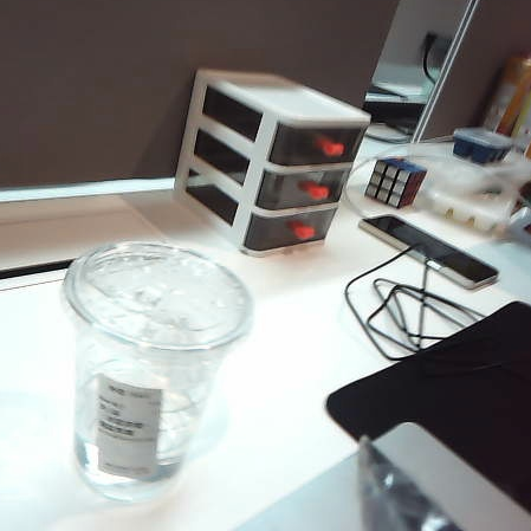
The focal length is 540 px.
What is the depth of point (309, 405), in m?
0.391
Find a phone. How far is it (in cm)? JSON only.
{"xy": [426, 251], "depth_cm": 66.3}
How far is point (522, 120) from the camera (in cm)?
96.3
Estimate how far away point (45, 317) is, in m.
0.417
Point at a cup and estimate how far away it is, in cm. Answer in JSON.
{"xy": [155, 367], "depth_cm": 23.9}
